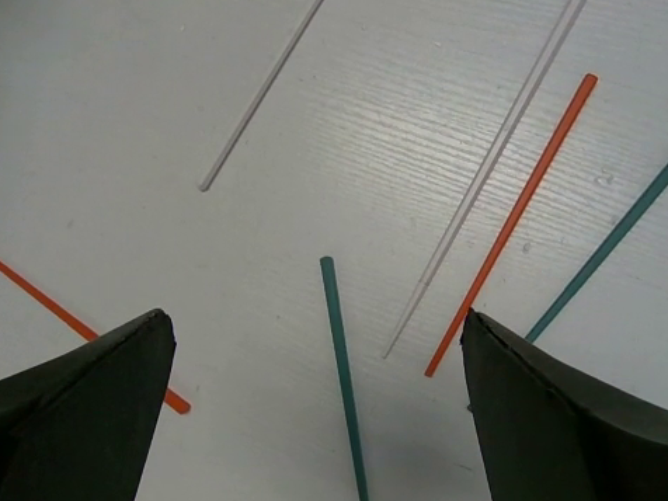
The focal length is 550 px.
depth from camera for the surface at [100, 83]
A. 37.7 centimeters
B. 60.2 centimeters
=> A.
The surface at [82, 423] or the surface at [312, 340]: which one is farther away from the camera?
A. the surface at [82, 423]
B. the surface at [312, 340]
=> B.
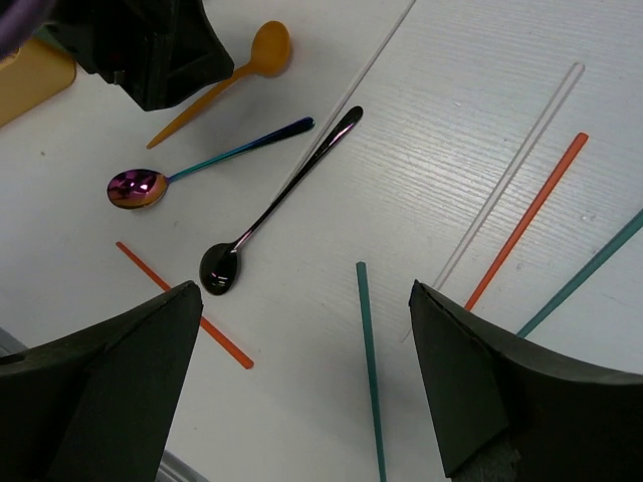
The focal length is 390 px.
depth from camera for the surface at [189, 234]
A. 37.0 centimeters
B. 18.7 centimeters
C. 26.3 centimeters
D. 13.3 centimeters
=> A.
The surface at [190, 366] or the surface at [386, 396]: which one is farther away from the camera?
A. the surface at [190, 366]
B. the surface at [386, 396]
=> A.
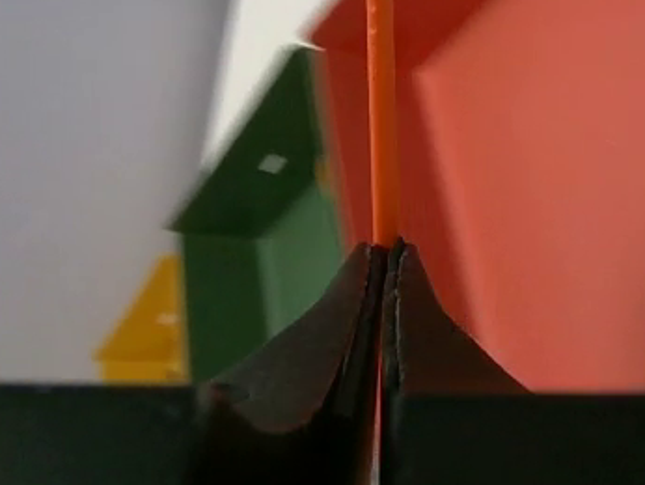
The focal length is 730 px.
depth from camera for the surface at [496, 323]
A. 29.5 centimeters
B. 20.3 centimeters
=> A.
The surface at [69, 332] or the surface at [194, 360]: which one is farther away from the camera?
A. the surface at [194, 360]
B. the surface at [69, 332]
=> B.
